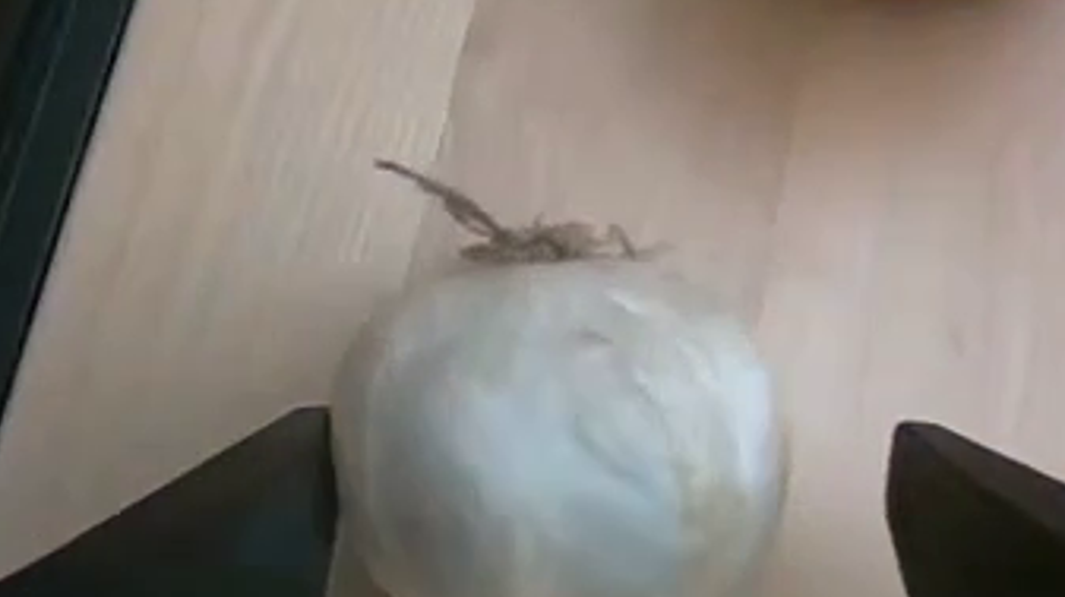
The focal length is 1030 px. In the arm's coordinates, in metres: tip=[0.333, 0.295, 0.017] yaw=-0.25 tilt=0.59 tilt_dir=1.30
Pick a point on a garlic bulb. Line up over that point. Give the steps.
Garlic bulb: at (557, 481)
Going straight down, the gripper lands at: (631, 455)
Gap right in the picture ≈ -0.008 m
Gap up in the picture ≈ -0.004 m
Picture right, in the arm's axes = (cos(yaw), sin(yaw)) = (cos(-0.25), sin(-0.25)) = (0.969, -0.247)
Picture up, in the arm's axes = (-sin(yaw), cos(yaw)) = (0.247, 0.969)
Move = gap right × picture right + gap up × picture up = -0.008 × (0.969, -0.247) + (-0.004) × (0.247, 0.969) = (-0.009, -0.002) m
Target = tip + move = (0.333, 0.295) + (-0.009, -0.002) = (0.324, 0.293) m
Distance to move = √((-0.009)² + (-0.002)²) = 0.009 m
Lined up before moving (within 0.02 m)? 0.009 < 0.02, so yes
